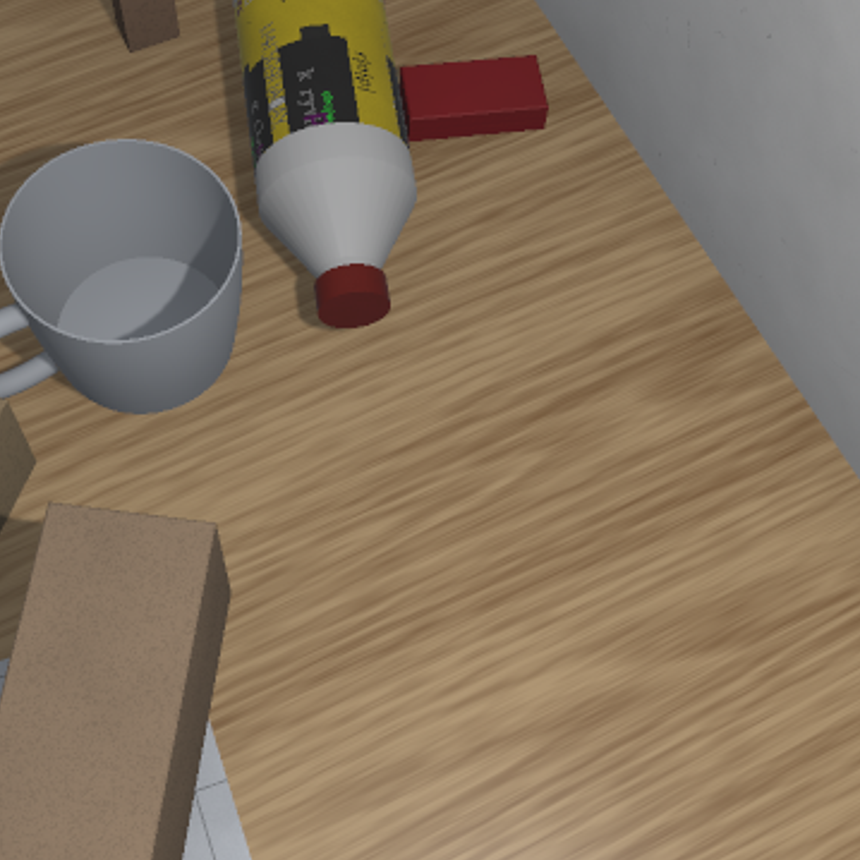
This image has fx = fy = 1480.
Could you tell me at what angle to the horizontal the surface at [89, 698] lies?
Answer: approx. 0 deg
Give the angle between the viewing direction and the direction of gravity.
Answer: approx. 25 deg
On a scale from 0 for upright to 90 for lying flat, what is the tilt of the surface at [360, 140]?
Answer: approx. 72 deg
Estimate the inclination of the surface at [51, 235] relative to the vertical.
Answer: approx. 6 deg
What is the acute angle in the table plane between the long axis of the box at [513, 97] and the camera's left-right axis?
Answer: approx. 9 deg
